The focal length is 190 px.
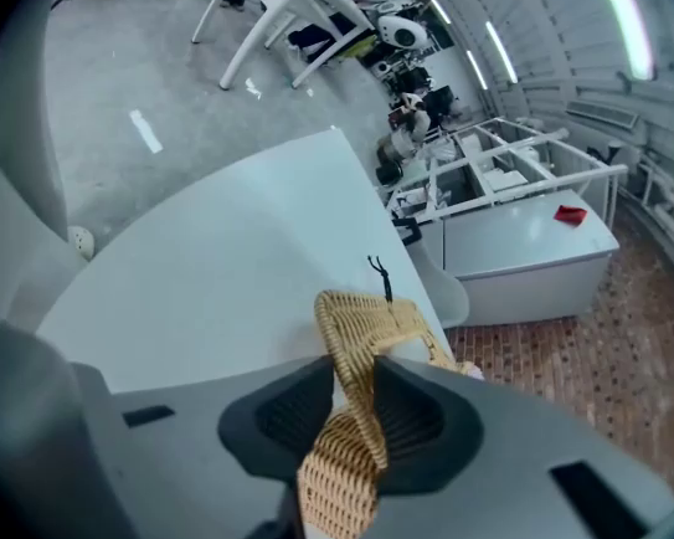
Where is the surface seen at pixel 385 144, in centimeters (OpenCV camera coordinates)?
(58.6, -157.5, 203.9)

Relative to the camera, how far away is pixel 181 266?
104mm

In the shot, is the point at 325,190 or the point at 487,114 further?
the point at 487,114

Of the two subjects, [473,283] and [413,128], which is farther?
[413,128]

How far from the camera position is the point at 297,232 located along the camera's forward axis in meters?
0.17

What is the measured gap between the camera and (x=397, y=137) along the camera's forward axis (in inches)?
74.39

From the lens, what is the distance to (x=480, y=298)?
0.83 m

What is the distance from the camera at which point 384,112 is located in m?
2.83

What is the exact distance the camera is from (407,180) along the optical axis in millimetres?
1980

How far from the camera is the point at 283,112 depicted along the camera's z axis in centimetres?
114.0

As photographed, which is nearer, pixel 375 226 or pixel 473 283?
pixel 375 226

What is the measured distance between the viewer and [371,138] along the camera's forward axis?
2167mm

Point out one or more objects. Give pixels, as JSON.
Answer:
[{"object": "lid", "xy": [358, 327]}]

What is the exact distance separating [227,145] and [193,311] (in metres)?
1.14

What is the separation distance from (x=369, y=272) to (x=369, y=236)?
5.2 centimetres

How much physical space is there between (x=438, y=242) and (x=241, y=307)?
3.726 feet

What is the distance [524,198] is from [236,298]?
1483mm

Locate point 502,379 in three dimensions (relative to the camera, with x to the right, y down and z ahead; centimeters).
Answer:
(93.2, 65.3, 76.2)
